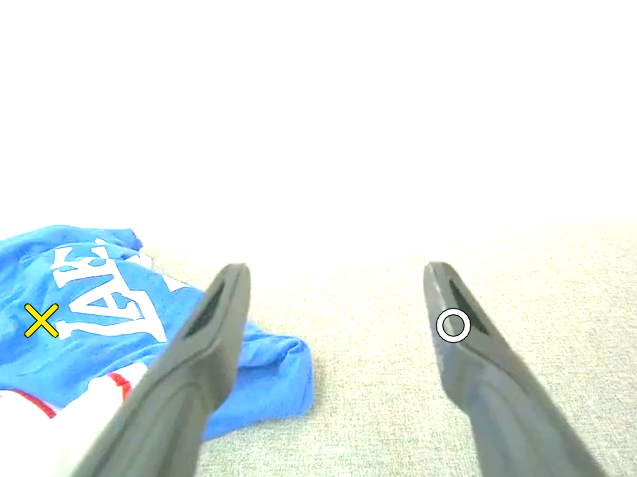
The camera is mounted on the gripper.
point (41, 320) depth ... 298 millimetres
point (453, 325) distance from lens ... 83 millimetres
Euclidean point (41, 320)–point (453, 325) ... 297 millimetres
